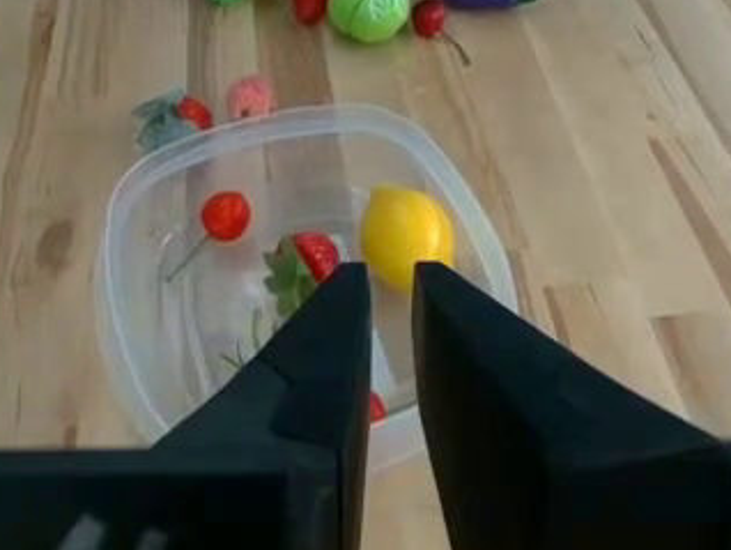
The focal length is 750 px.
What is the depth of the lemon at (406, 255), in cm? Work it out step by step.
Physical span ≈ 4.9 cm
Edge pixels: (406, 189), (406, 293)
Span in the image = 293 - 189 = 104 px
Depth = focal length × physical span / span in the image = 750 × 4.9 / 104 = 35.3 cm
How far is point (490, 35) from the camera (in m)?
0.512
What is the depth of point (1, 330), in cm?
36.2
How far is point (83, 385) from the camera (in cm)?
34.3
